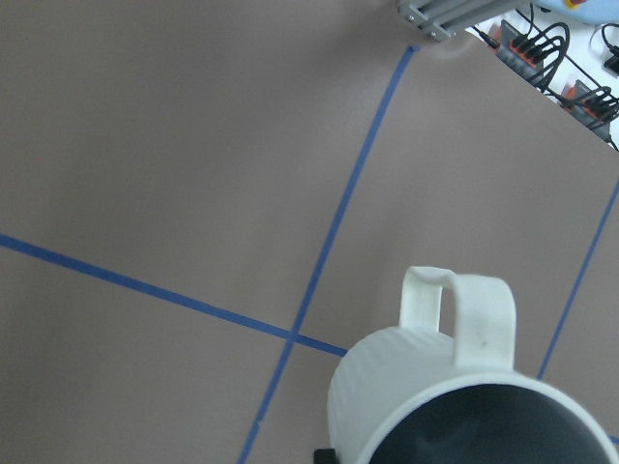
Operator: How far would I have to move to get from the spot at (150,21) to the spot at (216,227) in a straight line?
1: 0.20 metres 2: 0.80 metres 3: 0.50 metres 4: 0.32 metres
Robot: 1
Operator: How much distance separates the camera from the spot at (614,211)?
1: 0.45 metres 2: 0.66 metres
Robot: 2
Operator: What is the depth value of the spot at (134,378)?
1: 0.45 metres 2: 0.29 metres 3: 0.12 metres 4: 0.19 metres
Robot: 1
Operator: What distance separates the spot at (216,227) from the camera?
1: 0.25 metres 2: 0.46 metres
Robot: 2
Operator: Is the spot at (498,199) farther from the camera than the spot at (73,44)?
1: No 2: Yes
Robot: 2
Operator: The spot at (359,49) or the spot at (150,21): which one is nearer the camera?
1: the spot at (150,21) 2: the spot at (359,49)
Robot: 1
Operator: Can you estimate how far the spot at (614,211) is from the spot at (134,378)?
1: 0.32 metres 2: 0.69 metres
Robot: 2
